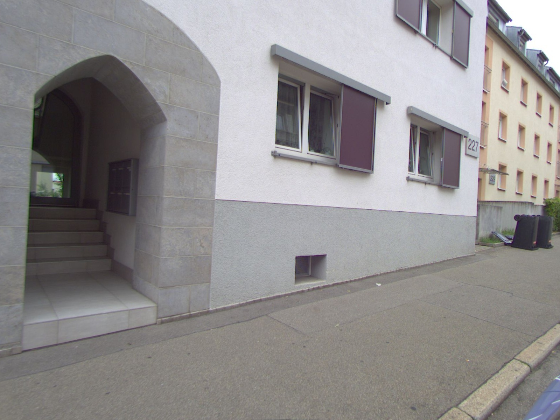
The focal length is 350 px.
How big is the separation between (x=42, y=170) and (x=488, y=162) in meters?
18.7

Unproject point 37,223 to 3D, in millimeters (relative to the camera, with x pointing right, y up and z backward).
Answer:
(-3770, -199, -5485)

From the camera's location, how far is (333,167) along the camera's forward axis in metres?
5.47

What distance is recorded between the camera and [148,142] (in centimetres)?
413

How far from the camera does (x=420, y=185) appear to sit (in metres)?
7.13

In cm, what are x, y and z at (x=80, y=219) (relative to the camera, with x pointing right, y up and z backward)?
(-344, -15, -608)

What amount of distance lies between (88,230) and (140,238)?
7.73 ft

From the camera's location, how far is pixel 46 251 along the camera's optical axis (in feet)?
16.8

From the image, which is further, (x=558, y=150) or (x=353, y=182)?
(x=558, y=150)

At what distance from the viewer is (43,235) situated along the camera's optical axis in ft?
17.5

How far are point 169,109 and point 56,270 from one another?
295 centimetres

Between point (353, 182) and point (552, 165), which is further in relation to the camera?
point (552, 165)

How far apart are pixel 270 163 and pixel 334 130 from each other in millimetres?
1723

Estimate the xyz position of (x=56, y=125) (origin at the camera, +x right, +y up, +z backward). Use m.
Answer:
(-5.91, 2.15, -9.33)

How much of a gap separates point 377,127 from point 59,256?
18.0 ft

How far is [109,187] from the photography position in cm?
532

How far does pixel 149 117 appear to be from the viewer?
155 inches

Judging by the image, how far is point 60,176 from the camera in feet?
23.2

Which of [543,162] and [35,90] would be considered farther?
[543,162]

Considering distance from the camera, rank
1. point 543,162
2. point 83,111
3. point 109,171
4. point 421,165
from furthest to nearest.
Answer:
point 543,162
point 421,165
point 83,111
point 109,171

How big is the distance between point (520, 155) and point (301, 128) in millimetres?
20048

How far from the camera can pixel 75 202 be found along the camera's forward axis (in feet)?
23.9

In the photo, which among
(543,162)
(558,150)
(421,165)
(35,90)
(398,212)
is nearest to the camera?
(35,90)
